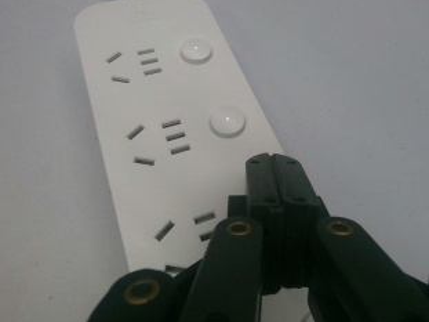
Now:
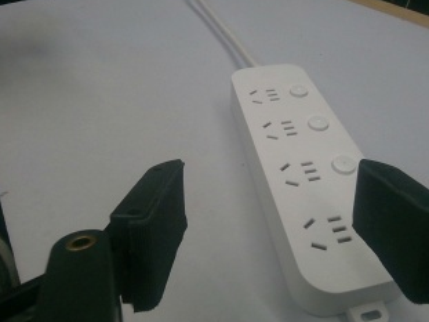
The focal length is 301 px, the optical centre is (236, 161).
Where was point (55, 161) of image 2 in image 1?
out of view
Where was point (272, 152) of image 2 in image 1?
[141, 198]
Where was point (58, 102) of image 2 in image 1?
out of view
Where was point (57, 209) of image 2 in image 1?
out of view
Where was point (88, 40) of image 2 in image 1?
out of view
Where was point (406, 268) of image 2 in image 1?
on the gripper
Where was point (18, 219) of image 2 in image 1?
out of view
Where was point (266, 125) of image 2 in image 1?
[135, 132]
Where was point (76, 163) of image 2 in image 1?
out of view
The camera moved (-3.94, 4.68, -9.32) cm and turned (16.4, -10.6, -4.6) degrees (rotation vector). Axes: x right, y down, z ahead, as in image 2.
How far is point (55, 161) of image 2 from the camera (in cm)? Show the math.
Match in image 1: out of view, so can't triangulate
Depth ≈ 23.4 cm
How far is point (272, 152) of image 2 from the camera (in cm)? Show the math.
Match in image 1: (141, 198)
Lens distortion: small
Corrected for the turn = (141, 198) rotated by (-16.4, 10.6, 4.6) degrees = (189, 282)
Parallax in y = 282 − 152 = 130 px
Pixels from centre = 282 − 161 = 121 px
Depth = (focal length × move down − pixels from centre × move ahead) ÷ parallax = (301 × 4.68 − 121 × (-9.32)) ÷ 130 = (1408.68 − (-1127.72)) ÷ 130 = 2536.4 ÷ 130 = 19.5 cm
